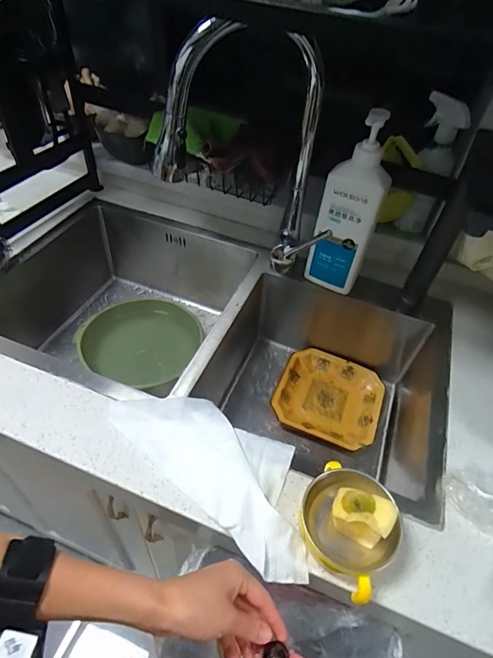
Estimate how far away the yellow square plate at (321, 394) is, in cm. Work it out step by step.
Endpoints: (279, 379), (379, 418)
Actual size ≈ 20.7 cm
Size in pixels = sqrt((379 - 279)^2 + (418 - 379)^2) = 107 px
Focal length ≈ 400 px
Depth = focal length * actual size / size in pixels = 400 * 20.7 / 107 = 77.4 cm
